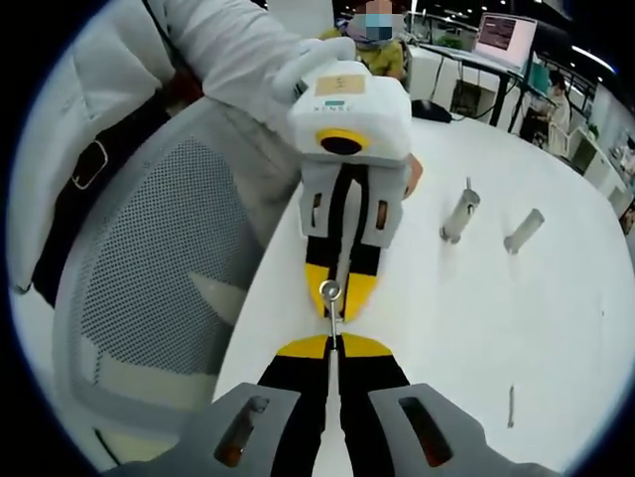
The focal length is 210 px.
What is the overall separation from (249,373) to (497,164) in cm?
48.2

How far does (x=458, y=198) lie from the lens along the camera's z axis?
23.7cm

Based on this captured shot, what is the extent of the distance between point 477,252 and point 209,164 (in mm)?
324

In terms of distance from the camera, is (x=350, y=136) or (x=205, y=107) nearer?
(x=350, y=136)

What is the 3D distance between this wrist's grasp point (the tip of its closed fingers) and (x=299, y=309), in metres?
0.066

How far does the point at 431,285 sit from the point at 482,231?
109 millimetres

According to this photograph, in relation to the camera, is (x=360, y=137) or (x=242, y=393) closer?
(x=242, y=393)

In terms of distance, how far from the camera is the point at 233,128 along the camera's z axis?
0.221m

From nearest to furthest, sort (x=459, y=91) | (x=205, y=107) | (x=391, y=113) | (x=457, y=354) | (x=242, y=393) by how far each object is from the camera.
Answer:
(x=242, y=393) → (x=391, y=113) → (x=457, y=354) → (x=205, y=107) → (x=459, y=91)

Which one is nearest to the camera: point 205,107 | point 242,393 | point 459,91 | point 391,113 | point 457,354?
point 242,393

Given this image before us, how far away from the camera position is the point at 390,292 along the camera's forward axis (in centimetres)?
18.4

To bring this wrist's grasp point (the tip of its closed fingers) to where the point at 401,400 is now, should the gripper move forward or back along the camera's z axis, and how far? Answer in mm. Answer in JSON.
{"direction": "back", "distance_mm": 77}

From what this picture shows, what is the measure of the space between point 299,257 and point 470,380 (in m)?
0.212

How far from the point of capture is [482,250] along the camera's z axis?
193 millimetres

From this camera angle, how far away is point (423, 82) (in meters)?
1.287

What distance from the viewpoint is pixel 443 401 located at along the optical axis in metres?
0.043

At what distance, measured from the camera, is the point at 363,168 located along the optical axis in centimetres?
14.7

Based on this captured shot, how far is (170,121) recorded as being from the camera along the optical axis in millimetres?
152

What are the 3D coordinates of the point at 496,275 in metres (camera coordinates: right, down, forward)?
(0.188, 0.037, 0.175)

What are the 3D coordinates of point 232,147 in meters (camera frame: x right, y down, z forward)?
(-0.120, -0.120, 0.228)

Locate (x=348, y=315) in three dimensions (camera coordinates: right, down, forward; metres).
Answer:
(0.017, 0.058, 0.158)

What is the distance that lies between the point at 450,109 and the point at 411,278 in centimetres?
247.2

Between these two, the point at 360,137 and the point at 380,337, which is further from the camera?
the point at 380,337

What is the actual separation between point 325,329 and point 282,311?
0.044 meters

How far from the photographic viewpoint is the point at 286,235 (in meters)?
0.231

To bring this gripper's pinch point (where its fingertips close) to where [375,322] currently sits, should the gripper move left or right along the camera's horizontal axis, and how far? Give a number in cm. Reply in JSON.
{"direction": "right", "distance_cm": 3.8}

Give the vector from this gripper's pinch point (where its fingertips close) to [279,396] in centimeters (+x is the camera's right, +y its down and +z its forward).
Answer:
(-1.9, -1.5, -7.5)
